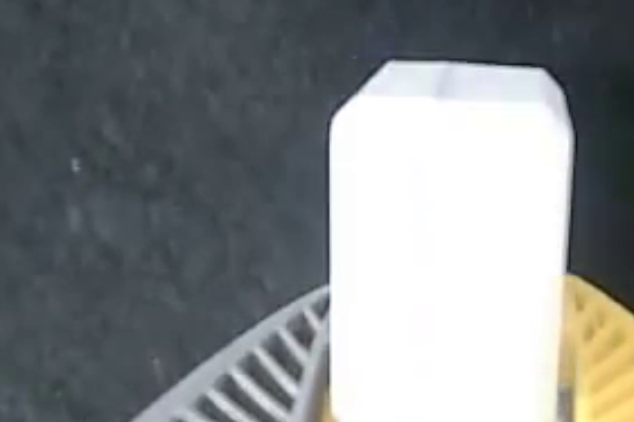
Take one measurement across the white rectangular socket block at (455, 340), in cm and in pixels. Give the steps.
True size ≈ 2.3 cm
Endpoints: (330, 340), (558, 340)
Size in pixels = 558 - 330 = 228 px
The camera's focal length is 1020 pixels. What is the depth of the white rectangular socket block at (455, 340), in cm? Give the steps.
Distance = focal length * true size / size in pixels = 1020 * 2.3 / 228 = 10.3 cm
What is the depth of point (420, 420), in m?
0.11
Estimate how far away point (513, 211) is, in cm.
10.0
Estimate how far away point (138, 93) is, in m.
0.13
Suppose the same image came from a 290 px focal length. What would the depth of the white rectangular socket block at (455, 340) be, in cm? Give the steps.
Distance = focal length * true size / size in pixels = 290 * 2.3 / 228 = 2.9 cm
